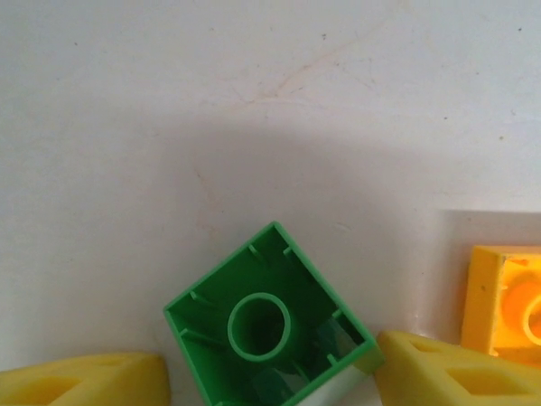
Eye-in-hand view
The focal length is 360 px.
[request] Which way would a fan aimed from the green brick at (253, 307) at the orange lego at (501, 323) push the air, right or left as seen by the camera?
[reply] right
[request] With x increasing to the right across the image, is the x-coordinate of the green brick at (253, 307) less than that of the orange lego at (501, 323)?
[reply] yes
